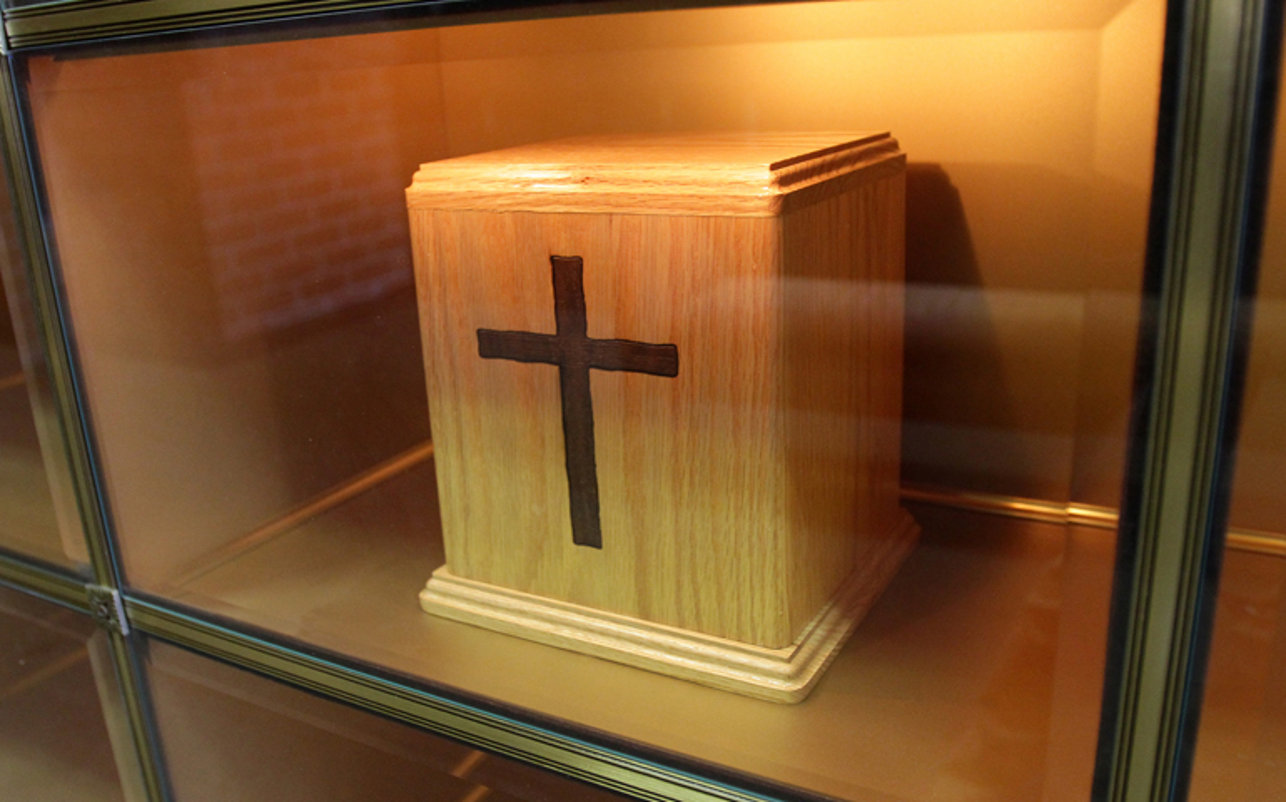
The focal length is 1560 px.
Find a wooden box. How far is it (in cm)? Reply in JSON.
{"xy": [668, 395], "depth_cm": 67.9}
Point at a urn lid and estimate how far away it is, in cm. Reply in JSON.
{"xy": [653, 172], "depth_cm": 65.5}
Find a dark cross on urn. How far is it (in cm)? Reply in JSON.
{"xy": [578, 383], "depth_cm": 69.9}
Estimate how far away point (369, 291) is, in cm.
77.5
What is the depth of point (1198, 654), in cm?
54.6
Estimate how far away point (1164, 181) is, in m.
0.514
